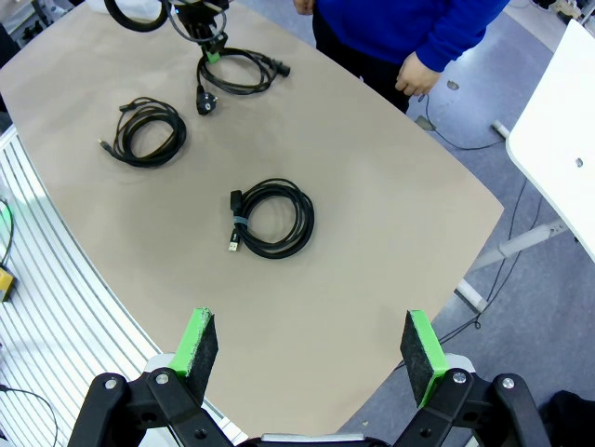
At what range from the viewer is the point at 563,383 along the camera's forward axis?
1324 millimetres

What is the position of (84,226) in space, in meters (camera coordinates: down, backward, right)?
(-0.007, -0.502, -0.371)

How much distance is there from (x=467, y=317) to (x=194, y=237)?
137.6 cm

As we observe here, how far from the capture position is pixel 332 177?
56.1cm

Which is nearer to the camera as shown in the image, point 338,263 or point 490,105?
point 338,263

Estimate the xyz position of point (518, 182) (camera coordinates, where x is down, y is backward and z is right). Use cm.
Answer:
(-28.5, -165.9, 128.2)

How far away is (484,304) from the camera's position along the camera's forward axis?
1.400m

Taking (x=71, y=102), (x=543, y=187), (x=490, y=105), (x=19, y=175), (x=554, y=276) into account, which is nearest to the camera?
(x=71, y=102)

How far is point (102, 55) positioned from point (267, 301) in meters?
0.671

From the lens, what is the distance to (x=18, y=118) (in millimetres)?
557

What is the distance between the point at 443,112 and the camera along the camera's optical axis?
5.740 feet

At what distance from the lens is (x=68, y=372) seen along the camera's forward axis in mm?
551

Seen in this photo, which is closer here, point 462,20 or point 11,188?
point 462,20

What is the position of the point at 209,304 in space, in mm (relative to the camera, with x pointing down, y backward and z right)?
(111, -485, -133)

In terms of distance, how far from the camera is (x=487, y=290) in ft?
4.791

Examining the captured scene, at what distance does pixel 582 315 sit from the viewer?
4.745ft

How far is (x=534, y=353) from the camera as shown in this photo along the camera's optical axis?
4.495ft

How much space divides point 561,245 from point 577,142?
1234 mm

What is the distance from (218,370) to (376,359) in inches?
9.30

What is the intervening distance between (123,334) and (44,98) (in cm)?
56.7

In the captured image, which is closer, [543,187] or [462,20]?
[462,20]

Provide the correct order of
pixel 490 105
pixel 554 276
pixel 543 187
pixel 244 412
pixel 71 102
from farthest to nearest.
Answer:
pixel 490 105 → pixel 554 276 → pixel 543 187 → pixel 71 102 → pixel 244 412

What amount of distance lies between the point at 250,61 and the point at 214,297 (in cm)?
46.7
